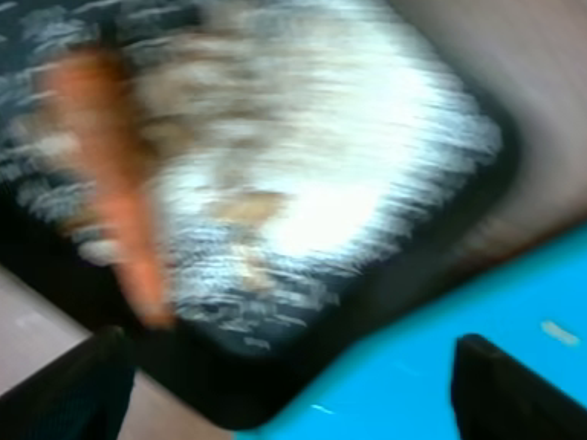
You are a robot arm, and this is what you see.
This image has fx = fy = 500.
<question>From fingertips to the carrot at (86, 77), what's the distance? Report lengths in centimeters. Spell it out.</question>
<answer>fourteen centimetres</answer>
